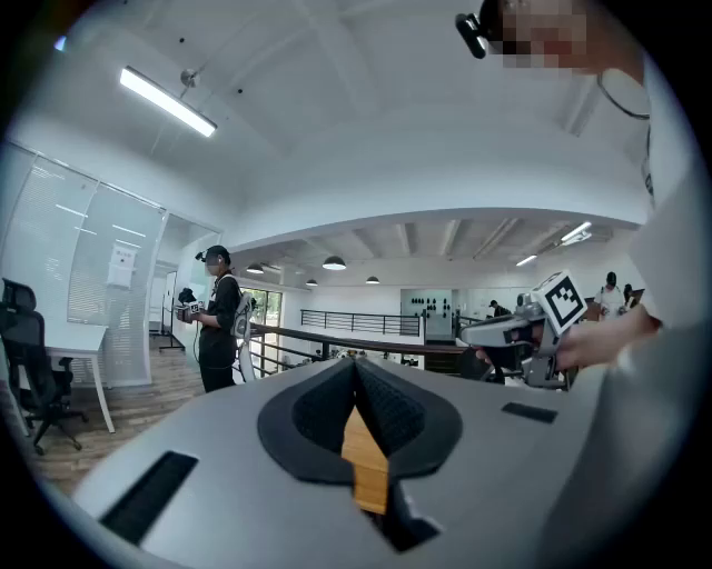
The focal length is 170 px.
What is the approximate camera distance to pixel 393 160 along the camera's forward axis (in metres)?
1.581

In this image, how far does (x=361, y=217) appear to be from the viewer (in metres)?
1.581

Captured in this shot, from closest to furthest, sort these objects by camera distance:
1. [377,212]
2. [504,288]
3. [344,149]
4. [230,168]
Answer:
[377,212], [344,149], [230,168], [504,288]

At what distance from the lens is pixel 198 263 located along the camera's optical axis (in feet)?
7.332

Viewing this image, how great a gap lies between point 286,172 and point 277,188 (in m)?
0.288

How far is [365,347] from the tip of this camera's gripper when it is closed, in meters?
1.406

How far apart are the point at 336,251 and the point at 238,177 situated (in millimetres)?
4847

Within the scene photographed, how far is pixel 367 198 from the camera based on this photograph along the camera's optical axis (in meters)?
1.601

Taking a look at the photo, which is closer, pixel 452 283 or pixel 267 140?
pixel 267 140

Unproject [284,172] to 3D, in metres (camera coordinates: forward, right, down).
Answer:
(2.233, -1.091, -1.672)

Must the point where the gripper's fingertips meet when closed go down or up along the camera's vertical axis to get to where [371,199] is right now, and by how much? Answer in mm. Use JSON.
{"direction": "up", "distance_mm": 866}

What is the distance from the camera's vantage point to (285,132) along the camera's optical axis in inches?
73.78

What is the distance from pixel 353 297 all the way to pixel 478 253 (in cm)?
574.8

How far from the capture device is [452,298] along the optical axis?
22.622ft

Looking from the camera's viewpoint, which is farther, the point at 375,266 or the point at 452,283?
the point at 375,266

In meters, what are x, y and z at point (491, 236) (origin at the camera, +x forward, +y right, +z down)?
(4.411, 4.380, -1.412)

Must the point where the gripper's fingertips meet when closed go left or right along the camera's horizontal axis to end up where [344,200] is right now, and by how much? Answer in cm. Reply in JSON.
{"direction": "left", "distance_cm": 11.8}

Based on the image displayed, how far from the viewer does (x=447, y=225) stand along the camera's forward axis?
15.039 ft

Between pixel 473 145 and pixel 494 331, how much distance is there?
2162 millimetres

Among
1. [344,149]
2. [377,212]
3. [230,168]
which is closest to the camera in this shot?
[377,212]

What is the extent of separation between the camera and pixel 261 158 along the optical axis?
2.184 m

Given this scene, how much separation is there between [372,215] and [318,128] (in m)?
1.717

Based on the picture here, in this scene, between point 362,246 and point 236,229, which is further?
point 362,246

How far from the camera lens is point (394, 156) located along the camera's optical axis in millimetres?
1585

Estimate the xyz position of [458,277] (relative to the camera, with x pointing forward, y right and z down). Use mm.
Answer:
(6532, 4490, -119)

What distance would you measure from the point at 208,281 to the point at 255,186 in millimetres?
1826

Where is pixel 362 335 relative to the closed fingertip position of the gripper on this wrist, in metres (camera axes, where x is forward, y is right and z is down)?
(7.268, 0.336, 2.453)
